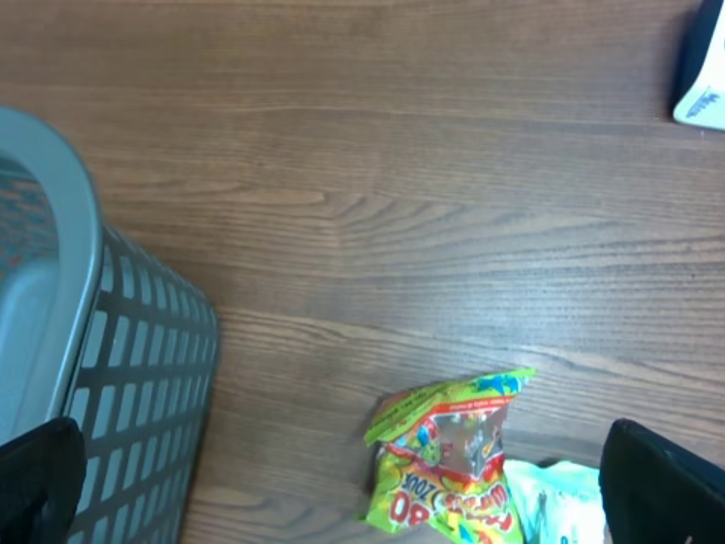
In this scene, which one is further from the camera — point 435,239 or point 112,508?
point 435,239

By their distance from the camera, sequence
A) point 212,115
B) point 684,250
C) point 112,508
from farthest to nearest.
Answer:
1. point 212,115
2. point 684,250
3. point 112,508

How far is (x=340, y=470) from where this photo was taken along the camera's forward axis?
43.3cm

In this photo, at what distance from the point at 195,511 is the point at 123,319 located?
0.897ft

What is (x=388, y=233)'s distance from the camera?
1.533 ft

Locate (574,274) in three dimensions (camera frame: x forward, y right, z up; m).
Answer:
(0.444, 0.187, -0.002)

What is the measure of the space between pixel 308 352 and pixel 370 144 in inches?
8.33

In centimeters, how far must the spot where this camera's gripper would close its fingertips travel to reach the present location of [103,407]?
19.5

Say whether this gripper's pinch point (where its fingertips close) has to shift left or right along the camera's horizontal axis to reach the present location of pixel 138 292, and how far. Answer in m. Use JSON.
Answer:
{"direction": "left", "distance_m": 0.117}

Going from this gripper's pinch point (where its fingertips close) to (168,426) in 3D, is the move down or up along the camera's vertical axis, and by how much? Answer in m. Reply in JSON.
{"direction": "down", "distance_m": 0.075}

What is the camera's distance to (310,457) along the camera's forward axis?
0.437 m

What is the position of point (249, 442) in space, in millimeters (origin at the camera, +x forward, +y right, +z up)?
(445, -104, -156)

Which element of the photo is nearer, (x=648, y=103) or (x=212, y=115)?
(x=648, y=103)

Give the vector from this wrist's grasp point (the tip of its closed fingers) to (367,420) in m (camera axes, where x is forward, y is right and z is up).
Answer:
(0.343, 0.011, -0.099)

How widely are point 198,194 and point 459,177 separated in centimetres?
26.1

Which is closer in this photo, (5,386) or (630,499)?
(630,499)

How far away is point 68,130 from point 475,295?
46.9 cm

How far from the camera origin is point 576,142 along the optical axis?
18.32 inches

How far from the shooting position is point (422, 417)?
1.270 feet

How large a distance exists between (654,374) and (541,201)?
175mm

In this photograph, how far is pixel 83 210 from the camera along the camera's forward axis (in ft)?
0.618

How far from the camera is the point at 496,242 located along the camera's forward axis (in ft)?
1.496

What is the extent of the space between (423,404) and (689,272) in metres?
0.259

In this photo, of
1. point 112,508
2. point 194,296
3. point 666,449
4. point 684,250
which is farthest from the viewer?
point 684,250

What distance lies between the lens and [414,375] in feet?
1.448

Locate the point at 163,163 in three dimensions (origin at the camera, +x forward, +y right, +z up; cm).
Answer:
(50.5, -20.9, 11.4)

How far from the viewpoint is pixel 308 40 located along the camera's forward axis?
1.688 feet
